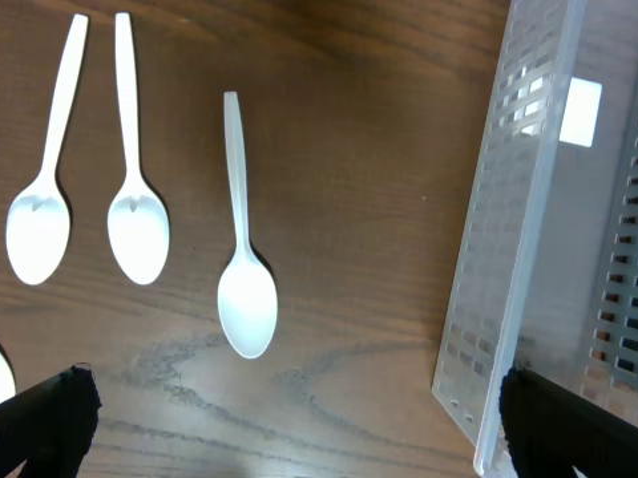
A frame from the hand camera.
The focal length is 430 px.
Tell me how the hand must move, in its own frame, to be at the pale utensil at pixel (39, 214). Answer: 158mm left, 30mm down, 174mm forward
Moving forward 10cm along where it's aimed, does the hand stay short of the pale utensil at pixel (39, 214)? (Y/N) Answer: Y
